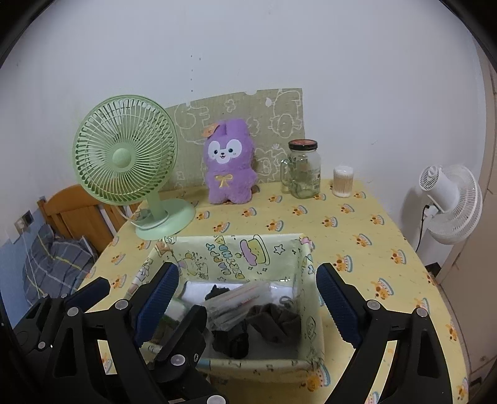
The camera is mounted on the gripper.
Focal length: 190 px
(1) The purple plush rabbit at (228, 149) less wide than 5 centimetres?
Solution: No.
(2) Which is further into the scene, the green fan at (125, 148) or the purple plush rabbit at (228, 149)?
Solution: The purple plush rabbit.
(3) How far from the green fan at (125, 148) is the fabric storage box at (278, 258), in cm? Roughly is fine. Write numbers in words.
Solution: Thirty centimetres.
